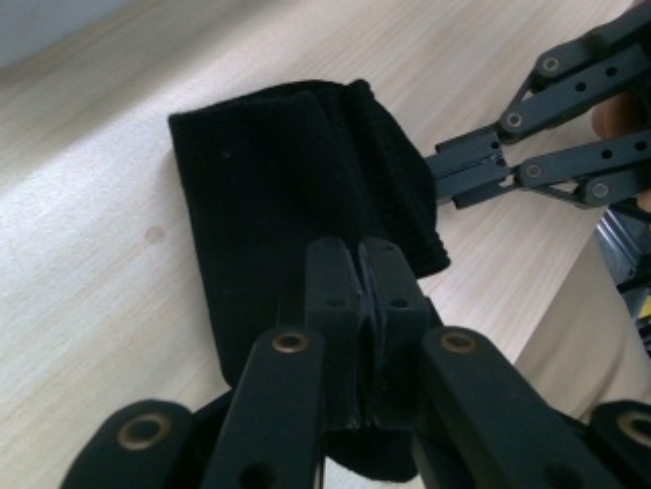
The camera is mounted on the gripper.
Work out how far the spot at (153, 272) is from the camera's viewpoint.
14.8 cm.
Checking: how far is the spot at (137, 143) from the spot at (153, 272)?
4.4 cm.
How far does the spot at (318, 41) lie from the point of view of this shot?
18.6 cm.
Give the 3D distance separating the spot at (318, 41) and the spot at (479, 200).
9.4 cm.
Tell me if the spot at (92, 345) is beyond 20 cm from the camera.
Nope.
